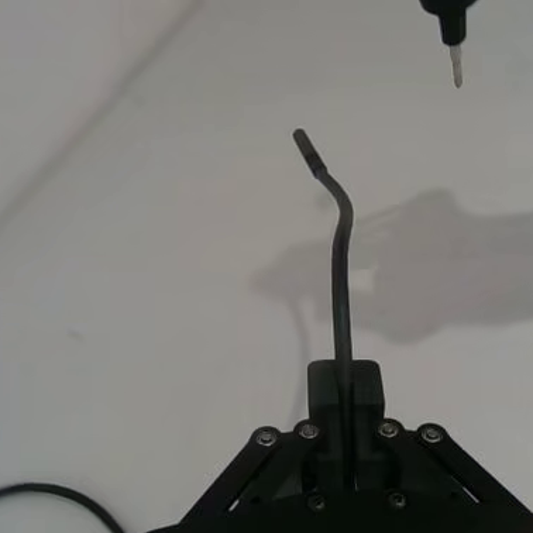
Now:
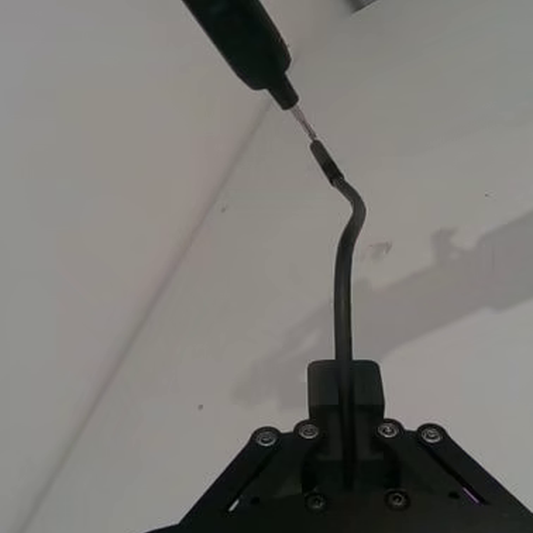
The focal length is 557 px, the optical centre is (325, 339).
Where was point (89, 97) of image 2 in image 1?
out of view
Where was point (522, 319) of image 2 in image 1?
[479, 308]
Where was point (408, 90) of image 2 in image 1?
out of view
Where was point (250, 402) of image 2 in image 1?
[128, 312]
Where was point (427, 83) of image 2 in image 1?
out of view
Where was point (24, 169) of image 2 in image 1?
out of view
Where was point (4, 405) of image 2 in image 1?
out of view
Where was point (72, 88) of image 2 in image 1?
out of view
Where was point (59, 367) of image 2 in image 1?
out of view
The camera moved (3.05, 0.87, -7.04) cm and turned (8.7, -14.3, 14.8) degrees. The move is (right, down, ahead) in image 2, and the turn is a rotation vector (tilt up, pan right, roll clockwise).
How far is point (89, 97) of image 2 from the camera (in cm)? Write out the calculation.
Match in image 1: out of view, so can't triangulate
Depth ≈ 63.6 cm
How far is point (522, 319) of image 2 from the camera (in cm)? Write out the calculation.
Match in image 1: (479, 308)
Lens distortion: small
Without the rotation = (479, 308) rotated by (-8.7, 14.3, -14.8) degrees = (638, 332)
Shift in x = 638 - 522 = 116 px
Pixels from centre = 638 - 325 = 313 px
Depth = (focal length · move right - pixels from centre · move ahead) / shift = (557 · 3.05 - 313 · (-7.04)) / 116 = (1698.85 - (-2203.52)) / 116 = 3902.37 / 116 = 33.6 cm
